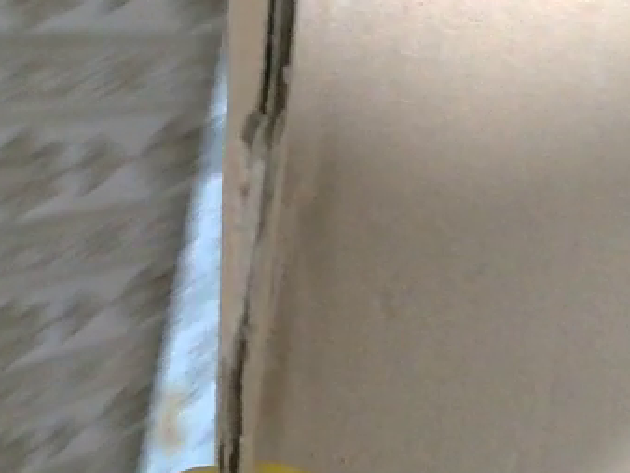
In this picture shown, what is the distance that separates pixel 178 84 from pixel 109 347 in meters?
0.252

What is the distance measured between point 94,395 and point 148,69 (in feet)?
1.050

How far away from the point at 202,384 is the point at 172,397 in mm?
54

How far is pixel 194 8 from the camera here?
541mm

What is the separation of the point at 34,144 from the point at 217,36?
0.561 feet

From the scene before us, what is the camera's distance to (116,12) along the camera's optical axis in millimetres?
491

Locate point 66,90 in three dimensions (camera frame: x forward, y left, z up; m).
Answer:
(0.490, 0.173, 0.102)

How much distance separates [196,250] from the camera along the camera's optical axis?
636mm

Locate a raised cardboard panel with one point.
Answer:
[519, 157]

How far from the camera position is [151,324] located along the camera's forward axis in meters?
0.686

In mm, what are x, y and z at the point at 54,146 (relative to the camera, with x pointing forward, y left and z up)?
(505, 187, 65)

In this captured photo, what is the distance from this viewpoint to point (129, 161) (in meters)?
0.566

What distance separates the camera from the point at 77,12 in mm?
468

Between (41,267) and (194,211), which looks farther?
(194,211)

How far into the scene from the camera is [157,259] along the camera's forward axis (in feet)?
2.119

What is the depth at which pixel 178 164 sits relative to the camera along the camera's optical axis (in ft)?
1.998
